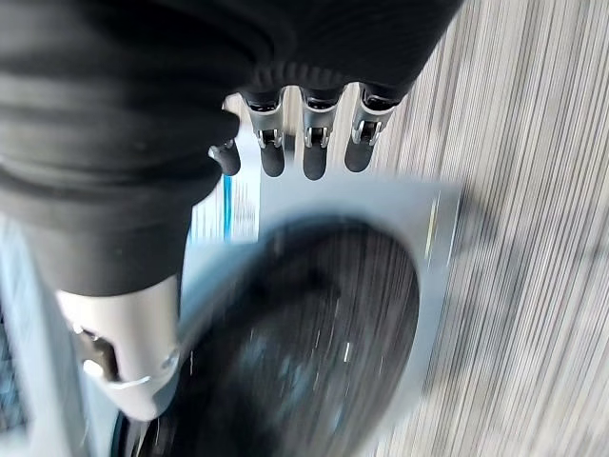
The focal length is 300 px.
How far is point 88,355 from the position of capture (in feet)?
0.248

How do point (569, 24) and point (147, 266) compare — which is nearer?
point (147, 266)

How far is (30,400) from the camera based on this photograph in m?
0.214

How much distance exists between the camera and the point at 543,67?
0.526m

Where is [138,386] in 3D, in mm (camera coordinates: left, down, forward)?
(41, 39, 83)

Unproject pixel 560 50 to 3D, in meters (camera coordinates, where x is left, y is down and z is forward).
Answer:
(-0.469, -0.331, 0.508)

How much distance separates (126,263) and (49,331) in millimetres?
200

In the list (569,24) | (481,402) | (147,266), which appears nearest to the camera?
(147,266)

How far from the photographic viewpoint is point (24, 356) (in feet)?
0.664

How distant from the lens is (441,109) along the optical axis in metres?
0.647

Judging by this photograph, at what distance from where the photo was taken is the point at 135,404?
8.7cm

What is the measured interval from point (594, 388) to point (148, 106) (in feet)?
2.618

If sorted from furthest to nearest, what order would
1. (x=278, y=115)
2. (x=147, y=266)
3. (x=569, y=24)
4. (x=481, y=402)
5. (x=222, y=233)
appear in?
(x=481, y=402) > (x=569, y=24) > (x=222, y=233) > (x=278, y=115) > (x=147, y=266)

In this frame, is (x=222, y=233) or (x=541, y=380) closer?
(x=222, y=233)

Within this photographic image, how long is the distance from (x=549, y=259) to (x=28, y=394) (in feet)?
2.483

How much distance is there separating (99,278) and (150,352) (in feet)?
0.090

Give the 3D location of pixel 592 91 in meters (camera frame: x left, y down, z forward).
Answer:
(-0.504, -0.251, 0.488)

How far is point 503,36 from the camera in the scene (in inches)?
22.22

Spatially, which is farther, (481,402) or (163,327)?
(481,402)

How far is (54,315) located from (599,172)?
29.63 inches

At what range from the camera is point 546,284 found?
1.851 ft

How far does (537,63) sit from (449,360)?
2.086ft

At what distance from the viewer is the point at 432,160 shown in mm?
671
